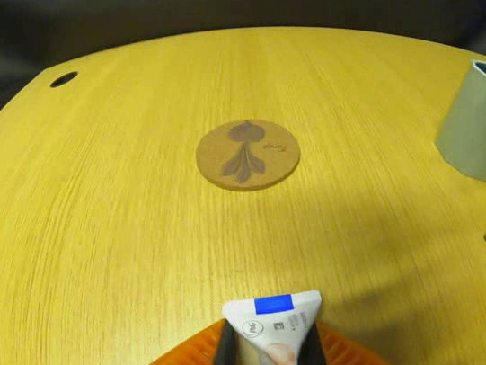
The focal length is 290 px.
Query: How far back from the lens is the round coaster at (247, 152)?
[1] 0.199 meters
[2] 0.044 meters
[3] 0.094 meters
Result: [1] 0.199 meters
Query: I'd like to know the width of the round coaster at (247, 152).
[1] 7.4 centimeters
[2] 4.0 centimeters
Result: [1] 7.4 centimeters
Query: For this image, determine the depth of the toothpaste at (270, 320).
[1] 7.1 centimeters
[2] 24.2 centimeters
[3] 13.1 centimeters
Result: [3] 13.1 centimeters
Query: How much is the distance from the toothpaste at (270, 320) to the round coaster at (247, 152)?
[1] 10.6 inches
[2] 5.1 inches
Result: [2] 5.1 inches
